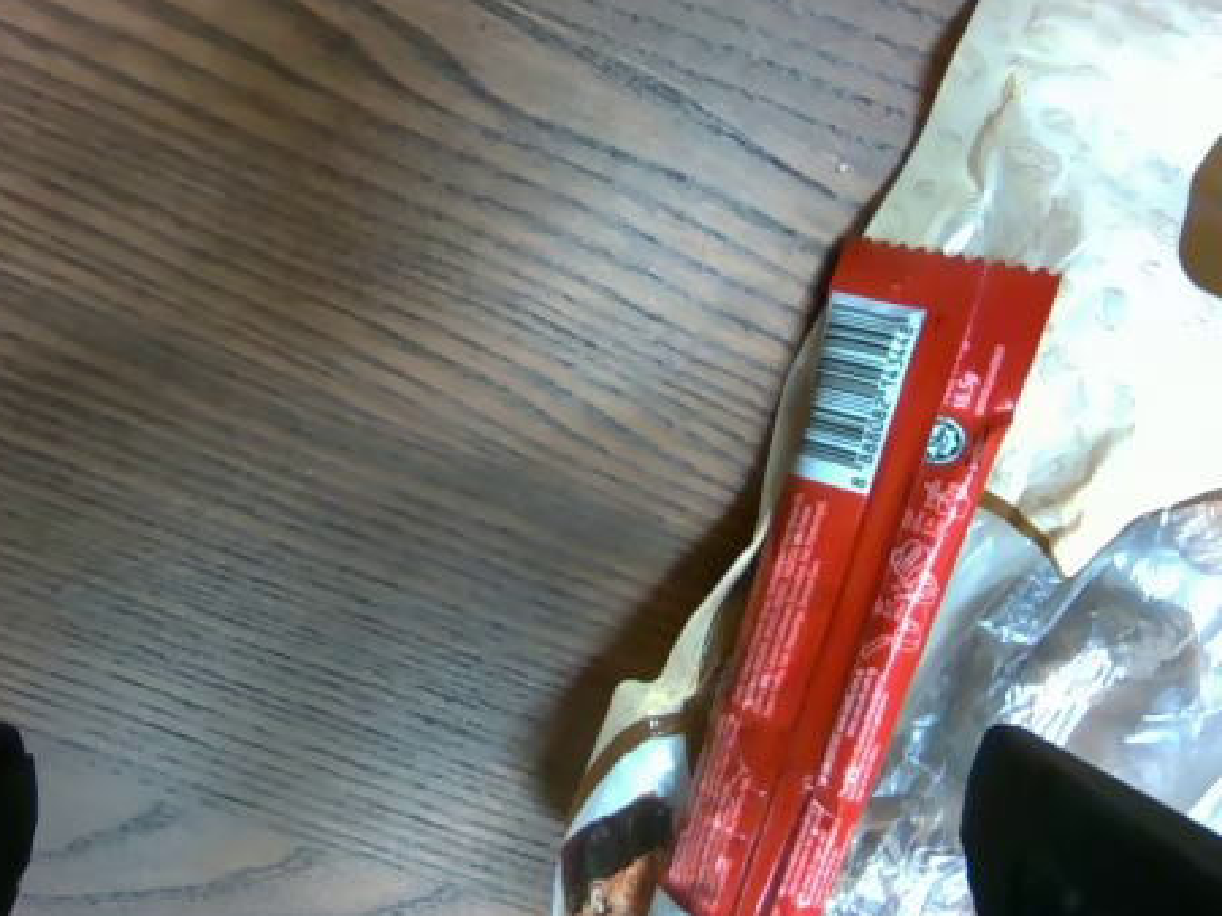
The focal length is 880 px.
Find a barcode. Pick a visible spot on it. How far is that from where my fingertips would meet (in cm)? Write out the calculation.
Where the fingertips would meet: pixel (479, 774), depth ≈ 9.5 cm
Barcode: pixel (873, 326), depth ≈ 14.9 cm
Ahead = object depth - fingertip depth = 14.9 - 9.5 = 5.4 cm
Right of the fingertips ≈ 6.7 cm
Down from the fingertips ≈ -5.7 cm
Total distance = √(ahead² + right² + down²) = √(5.4² + 6.7² + (-5.7)²) = 10.3 cm
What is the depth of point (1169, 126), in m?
0.140
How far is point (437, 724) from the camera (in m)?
0.178
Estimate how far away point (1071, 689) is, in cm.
15.7
